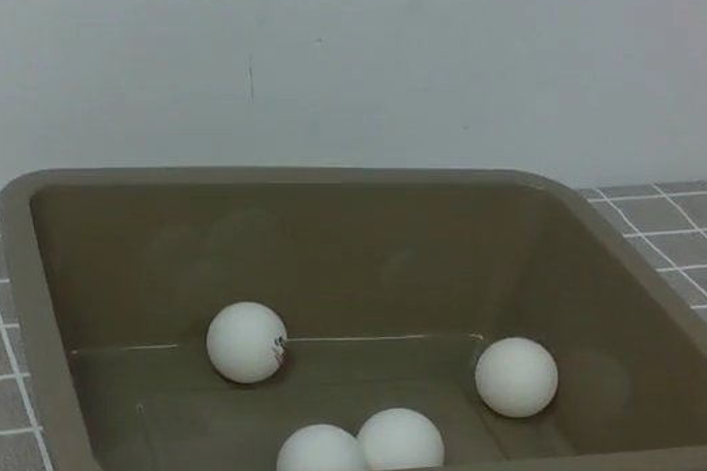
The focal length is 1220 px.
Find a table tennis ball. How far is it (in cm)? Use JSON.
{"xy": [515, 366], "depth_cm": 59.7}
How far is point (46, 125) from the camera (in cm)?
66.8
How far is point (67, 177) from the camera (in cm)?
56.3
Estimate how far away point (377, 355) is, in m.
0.644
